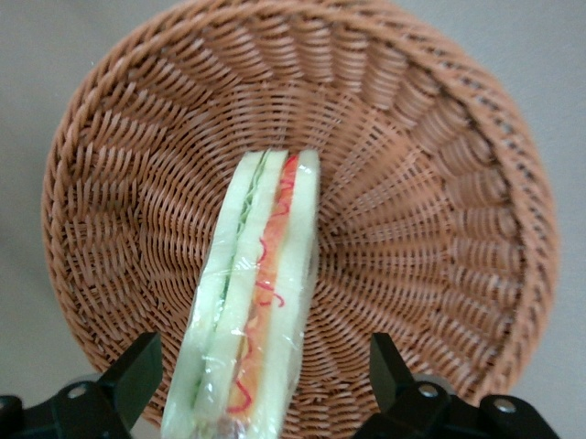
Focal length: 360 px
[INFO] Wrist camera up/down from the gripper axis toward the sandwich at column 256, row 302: up
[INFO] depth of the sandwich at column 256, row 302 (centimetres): 15.7
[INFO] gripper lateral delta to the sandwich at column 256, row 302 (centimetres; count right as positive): -0.5
